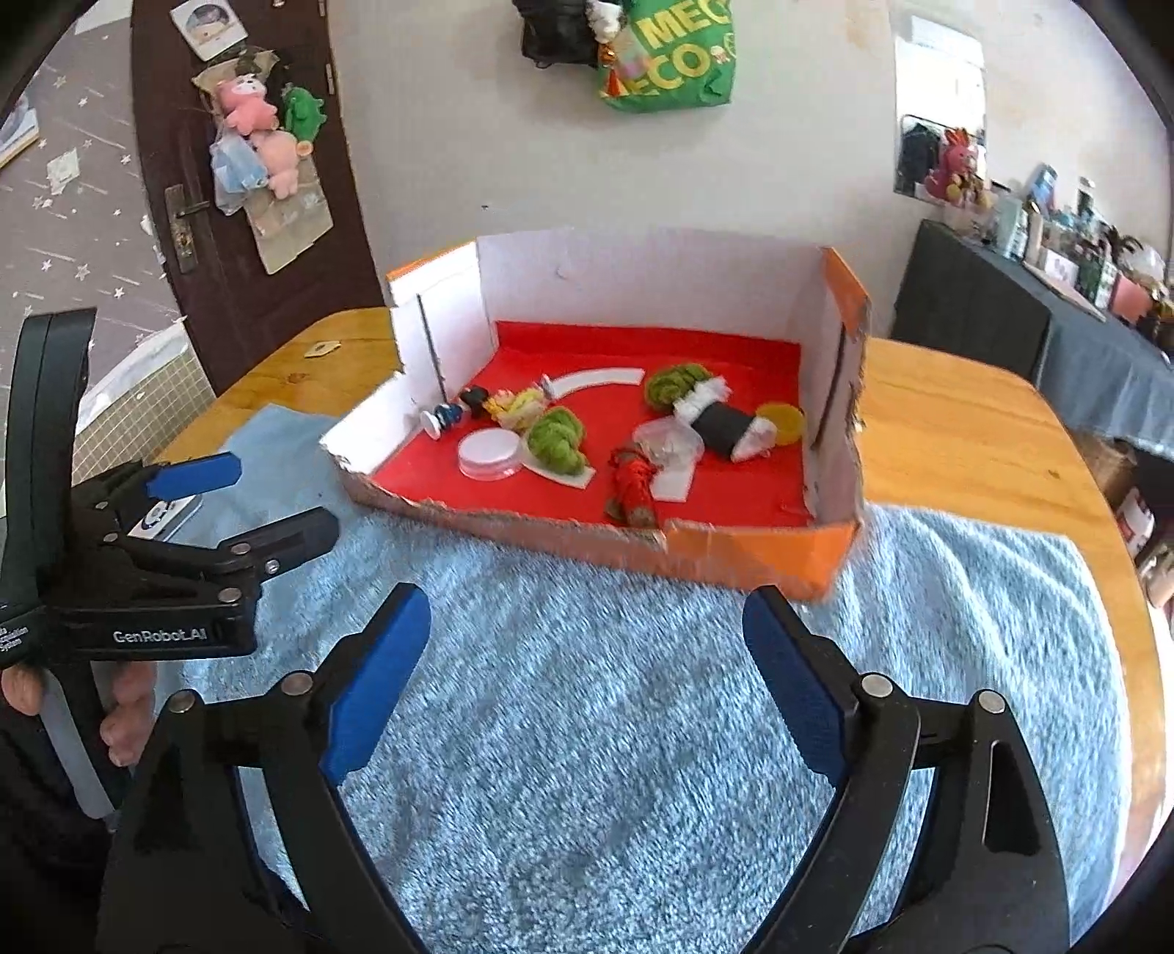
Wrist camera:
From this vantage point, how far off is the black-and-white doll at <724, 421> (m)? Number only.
0.255

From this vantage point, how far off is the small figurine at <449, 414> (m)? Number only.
0.295

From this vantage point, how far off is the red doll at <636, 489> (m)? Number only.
0.222

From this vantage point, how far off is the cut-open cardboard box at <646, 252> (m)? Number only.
0.307

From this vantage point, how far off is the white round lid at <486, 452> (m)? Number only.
0.262

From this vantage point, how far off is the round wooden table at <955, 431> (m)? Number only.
0.266

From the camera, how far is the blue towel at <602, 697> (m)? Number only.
0.163

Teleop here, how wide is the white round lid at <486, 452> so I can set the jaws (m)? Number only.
0.039

